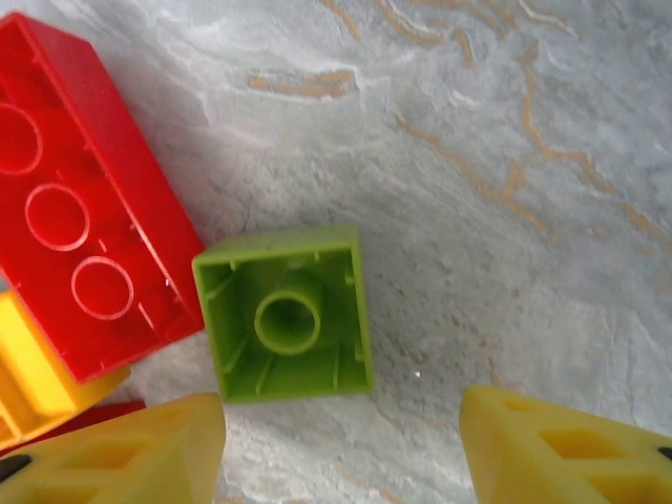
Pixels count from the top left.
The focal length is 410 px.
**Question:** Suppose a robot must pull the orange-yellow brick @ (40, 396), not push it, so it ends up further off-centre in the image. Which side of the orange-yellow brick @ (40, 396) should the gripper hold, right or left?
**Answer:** left

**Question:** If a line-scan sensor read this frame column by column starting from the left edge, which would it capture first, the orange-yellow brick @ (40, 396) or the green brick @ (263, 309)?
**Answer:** the orange-yellow brick

